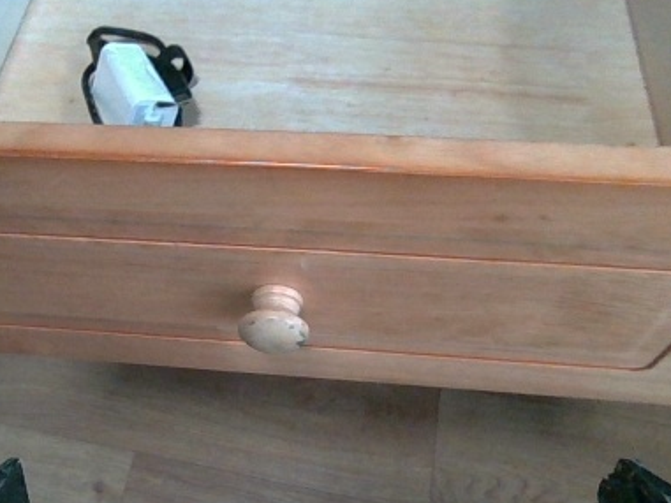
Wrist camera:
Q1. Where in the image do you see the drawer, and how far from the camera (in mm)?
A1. (263, 268), 240 mm

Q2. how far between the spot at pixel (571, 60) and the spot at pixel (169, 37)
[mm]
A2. 210

